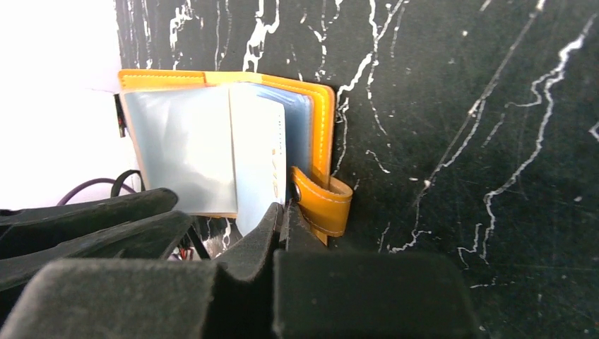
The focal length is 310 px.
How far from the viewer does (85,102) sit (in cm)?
53.9

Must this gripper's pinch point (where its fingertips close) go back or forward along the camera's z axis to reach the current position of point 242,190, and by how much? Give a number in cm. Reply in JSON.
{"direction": "forward", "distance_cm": 4.3}

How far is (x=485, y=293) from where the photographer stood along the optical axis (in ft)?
0.33

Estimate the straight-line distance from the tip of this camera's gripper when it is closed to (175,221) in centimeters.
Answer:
6.5

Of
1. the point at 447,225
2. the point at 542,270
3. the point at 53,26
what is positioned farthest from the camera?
the point at 53,26

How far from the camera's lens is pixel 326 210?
5.23 inches

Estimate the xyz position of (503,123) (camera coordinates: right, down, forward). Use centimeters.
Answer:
(5.7, -1.4, 8.5)

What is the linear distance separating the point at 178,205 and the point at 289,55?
0.13 m

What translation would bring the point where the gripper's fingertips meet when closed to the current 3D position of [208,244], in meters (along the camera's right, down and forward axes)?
(-0.094, 0.062, 0.190)

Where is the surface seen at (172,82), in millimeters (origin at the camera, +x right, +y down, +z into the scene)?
(-75, -53, 180)

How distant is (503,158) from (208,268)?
0.287 ft

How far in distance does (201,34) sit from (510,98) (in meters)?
0.21

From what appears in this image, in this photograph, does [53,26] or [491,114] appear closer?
[491,114]

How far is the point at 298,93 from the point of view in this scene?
0.14 meters

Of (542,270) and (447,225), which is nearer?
(542,270)

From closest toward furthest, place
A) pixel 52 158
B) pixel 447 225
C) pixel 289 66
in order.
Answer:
pixel 447 225, pixel 289 66, pixel 52 158

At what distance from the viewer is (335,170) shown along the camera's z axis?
0.474ft

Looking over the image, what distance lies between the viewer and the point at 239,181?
0.639 ft

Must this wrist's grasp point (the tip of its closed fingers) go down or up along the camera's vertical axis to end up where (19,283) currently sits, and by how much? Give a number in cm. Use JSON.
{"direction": "down", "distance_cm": 2.7}

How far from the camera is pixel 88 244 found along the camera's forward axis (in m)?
0.14

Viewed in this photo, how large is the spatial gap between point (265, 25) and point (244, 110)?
0.05 meters

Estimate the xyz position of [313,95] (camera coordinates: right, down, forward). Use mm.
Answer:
(6, -34, 134)

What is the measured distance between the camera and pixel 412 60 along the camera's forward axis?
10.2 cm

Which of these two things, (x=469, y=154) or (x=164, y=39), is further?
(x=164, y=39)

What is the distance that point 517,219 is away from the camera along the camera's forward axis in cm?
8.7

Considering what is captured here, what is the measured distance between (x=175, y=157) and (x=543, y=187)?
0.599 ft
